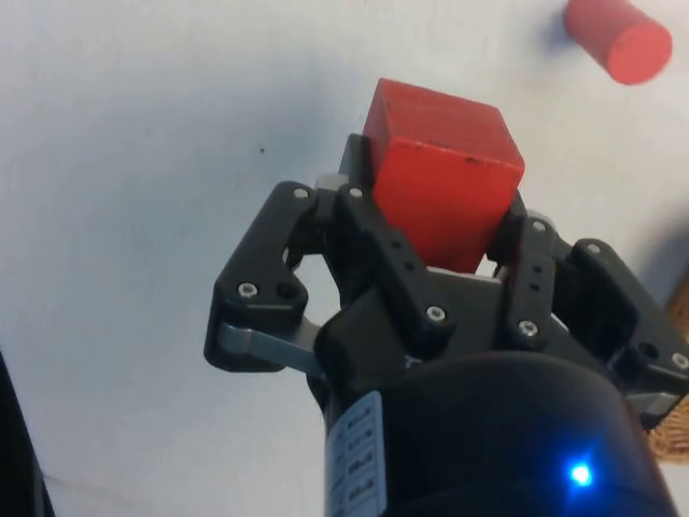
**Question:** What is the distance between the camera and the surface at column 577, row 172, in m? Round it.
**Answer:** 0.39 m.

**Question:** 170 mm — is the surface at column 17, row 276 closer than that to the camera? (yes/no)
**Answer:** No.

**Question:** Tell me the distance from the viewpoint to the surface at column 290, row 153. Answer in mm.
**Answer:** 373 mm.

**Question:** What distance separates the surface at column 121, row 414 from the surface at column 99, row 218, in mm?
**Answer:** 174 mm.

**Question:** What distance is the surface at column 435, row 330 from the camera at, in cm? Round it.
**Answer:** 14 cm.

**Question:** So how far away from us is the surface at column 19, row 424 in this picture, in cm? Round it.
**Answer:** 49 cm.

